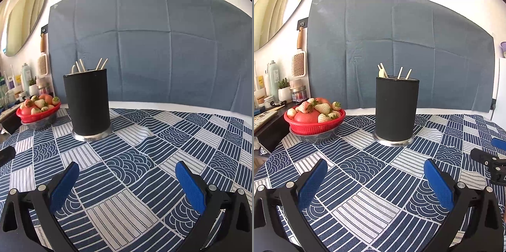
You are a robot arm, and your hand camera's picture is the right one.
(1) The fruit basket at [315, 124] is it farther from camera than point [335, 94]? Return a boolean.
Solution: false
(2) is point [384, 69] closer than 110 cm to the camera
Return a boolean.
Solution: true
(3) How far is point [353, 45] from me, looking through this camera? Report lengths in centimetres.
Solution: 40.2 cm
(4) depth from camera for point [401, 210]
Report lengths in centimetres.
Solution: 14.2 cm
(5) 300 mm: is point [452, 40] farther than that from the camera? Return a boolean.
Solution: true
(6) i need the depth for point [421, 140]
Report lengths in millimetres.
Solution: 316 mm
